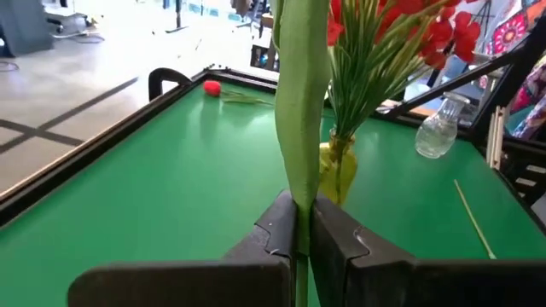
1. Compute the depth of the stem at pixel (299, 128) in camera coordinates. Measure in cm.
9.0 centimeters
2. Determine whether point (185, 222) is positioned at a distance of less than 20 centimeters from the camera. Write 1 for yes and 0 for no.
0
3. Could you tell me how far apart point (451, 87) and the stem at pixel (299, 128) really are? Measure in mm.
715 millimeters
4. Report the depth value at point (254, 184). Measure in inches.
17.2 inches
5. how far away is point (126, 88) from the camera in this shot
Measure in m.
2.470 meters
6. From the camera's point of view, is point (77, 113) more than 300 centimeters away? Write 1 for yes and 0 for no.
0
